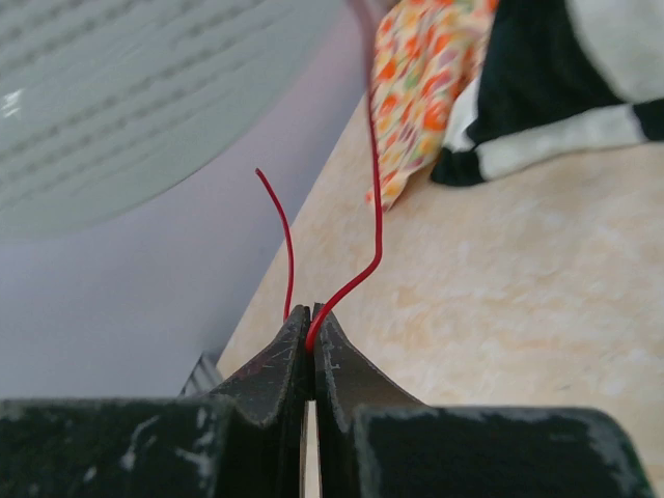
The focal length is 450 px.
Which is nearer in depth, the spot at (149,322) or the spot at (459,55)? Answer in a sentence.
The spot at (459,55) is closer to the camera.
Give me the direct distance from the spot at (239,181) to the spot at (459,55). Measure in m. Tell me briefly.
Around 0.400 meters, point to point.
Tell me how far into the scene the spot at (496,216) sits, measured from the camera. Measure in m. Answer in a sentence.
It's about 0.444 meters away.
